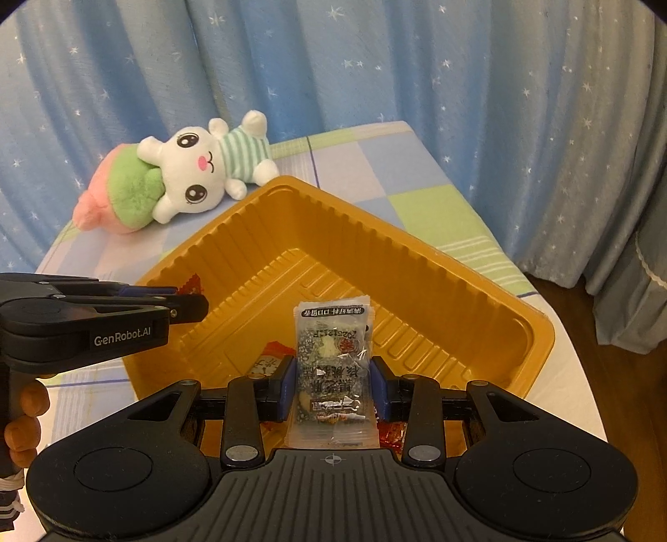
In this picture, how far from the camera is the spot at x=196, y=118?
A. 12.1 centimetres
B. 91.8 centimetres
C. 23.8 centimetres
D. 46.8 centimetres
-> D
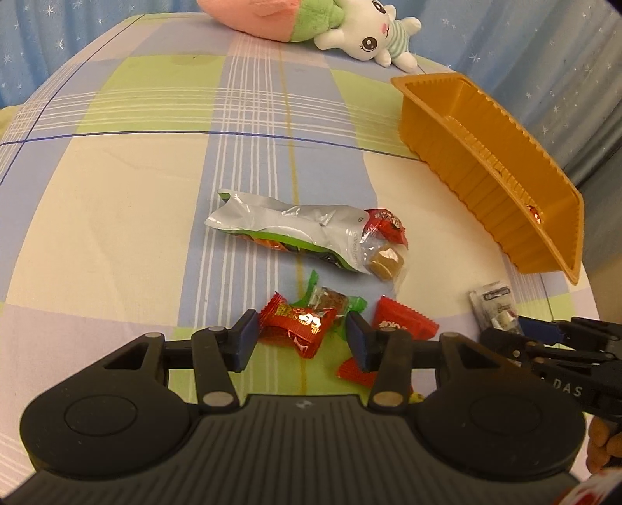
In this picture, how far from the camera is the spot at x=210, y=279?
A. 17.9 centimetres
B. 38.3 centimetres
C. 81.9 centimetres
D. 175.3 centimetres
-> A
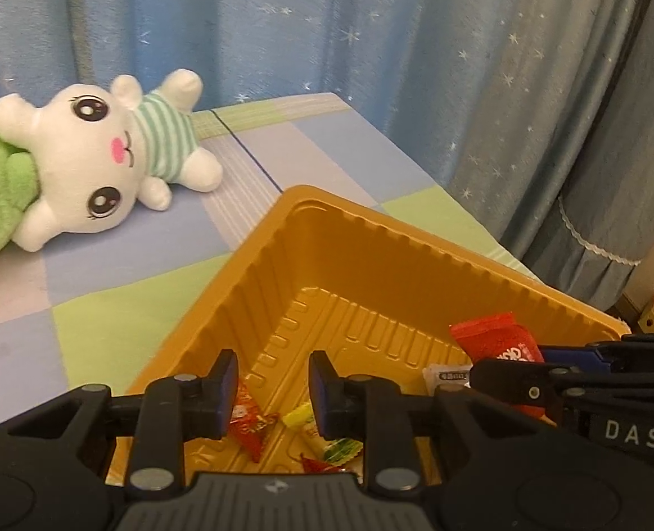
In this picture, how far from the camera is the yellow-green candy at x=297, y=417?
A. 6.6 centimetres
B. 23.5 centimetres
C. 12.5 centimetres
-> B
